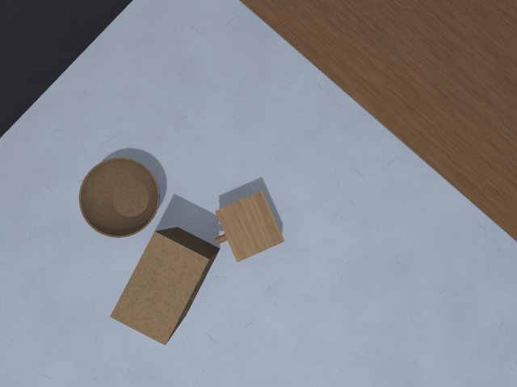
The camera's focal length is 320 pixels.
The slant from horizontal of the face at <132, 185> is 0 deg.
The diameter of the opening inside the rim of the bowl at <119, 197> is 3.4 inches.
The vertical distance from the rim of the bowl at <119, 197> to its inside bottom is 1.3 inches.
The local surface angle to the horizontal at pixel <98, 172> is 66 deg.
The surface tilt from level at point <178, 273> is 0 deg.
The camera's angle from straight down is 3 deg.
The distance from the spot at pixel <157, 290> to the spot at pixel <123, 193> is 5.7 inches.
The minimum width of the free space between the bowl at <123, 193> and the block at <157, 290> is 0.8 inches.
